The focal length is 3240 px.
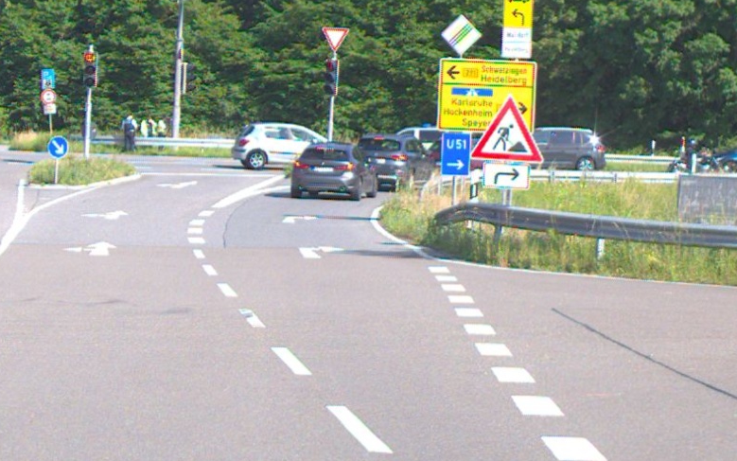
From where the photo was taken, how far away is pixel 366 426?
18.9 meters

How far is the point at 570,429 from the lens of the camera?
19114 millimetres

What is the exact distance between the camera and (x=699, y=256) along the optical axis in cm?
4343

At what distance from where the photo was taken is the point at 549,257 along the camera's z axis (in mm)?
46095

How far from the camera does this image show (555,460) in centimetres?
1694

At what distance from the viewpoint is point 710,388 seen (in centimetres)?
2299

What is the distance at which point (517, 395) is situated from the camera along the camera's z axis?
21.6 m
